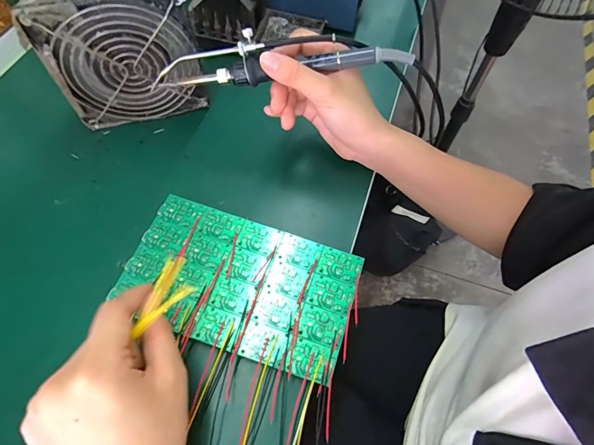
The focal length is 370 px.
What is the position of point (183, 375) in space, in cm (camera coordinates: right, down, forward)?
(-6.7, 9.2, 22.3)

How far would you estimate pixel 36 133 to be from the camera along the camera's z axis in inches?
14.32

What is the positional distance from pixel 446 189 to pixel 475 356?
163mm

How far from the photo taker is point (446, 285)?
1092 mm

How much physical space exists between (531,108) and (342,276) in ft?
4.996

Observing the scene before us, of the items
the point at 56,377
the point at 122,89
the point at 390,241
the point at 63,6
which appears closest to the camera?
the point at 56,377

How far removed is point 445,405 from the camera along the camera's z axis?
1.156 ft

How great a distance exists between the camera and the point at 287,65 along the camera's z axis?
0.286m

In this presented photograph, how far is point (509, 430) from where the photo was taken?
0.755ft

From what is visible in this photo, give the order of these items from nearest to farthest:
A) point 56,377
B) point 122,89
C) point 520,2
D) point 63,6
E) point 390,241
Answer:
point 56,377 → point 63,6 → point 122,89 → point 520,2 → point 390,241

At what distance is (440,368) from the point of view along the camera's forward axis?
1.272ft

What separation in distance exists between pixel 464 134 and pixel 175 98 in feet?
4.150

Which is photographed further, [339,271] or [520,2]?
[520,2]

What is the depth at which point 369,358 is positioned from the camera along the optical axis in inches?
16.09

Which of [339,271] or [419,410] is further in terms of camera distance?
[419,410]

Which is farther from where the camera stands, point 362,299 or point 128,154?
point 362,299

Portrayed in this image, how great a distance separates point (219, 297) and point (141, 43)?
0.217 metres

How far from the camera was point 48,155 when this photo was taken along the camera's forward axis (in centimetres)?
35.5

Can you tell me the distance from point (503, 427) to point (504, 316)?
11.1 cm

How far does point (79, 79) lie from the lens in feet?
1.045

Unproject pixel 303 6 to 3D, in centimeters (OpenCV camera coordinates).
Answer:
(0.8, -26.0, 44.3)

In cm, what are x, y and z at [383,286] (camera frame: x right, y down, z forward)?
(26.1, 19.3, 109.1)

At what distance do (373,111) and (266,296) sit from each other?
179 mm
